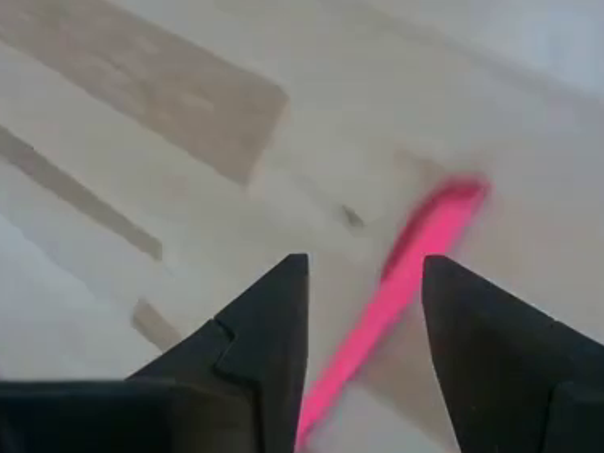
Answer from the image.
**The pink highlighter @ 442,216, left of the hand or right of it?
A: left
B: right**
B

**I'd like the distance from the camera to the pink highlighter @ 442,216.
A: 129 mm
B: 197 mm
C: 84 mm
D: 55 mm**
B

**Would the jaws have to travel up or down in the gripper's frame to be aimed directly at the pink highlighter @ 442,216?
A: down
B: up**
A

